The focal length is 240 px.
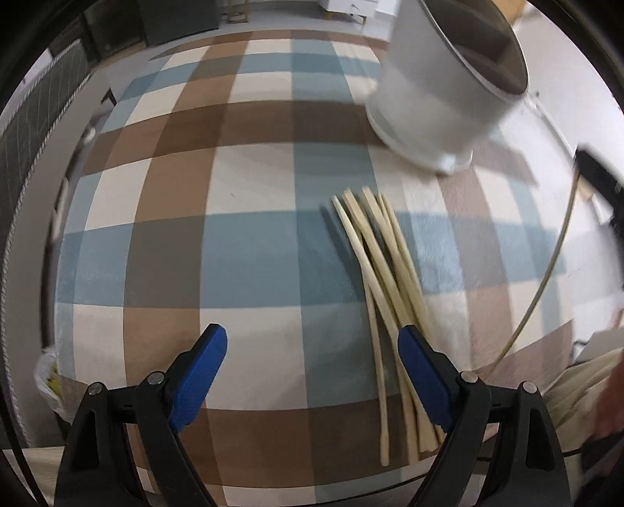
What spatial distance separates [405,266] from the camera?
0.489 feet

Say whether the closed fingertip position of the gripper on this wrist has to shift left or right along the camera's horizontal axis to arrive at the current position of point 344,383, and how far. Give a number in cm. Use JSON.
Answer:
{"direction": "right", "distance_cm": 2.0}

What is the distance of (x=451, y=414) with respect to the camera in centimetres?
5.8

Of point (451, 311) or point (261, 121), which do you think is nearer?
point (451, 311)

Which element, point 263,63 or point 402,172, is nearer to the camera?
point 402,172

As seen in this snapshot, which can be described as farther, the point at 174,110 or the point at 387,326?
the point at 174,110

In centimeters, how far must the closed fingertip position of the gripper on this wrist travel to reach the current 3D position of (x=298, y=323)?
1.0

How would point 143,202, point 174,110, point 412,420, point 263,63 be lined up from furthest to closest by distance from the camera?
point 263,63 > point 174,110 > point 143,202 > point 412,420

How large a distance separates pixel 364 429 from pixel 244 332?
0.320 feet

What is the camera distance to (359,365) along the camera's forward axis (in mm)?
135

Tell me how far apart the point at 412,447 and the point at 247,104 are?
0.308 metres

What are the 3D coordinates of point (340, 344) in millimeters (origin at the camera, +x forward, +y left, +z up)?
(137, -18, -46)

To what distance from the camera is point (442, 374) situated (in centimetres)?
7.1

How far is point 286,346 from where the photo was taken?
0.134m

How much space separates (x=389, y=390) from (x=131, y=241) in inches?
8.02

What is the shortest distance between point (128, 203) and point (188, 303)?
100 mm

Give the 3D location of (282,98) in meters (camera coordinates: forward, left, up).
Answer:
(0.188, 0.027, 0.160)

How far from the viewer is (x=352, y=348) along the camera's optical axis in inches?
5.40

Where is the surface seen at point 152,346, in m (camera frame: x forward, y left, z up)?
(0.123, 0.101, -0.051)

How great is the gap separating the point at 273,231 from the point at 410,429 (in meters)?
0.161

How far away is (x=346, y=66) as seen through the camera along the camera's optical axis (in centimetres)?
22.0

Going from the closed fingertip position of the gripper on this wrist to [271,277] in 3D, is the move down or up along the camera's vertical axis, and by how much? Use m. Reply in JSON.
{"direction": "up", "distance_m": 0.028}

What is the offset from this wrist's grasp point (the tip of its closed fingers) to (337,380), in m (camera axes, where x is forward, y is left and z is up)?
(0.000, -0.016, -0.033)

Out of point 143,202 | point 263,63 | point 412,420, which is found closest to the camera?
point 412,420

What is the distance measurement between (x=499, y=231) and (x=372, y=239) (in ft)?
0.473

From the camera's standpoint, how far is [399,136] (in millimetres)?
158

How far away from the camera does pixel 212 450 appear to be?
0.357 feet
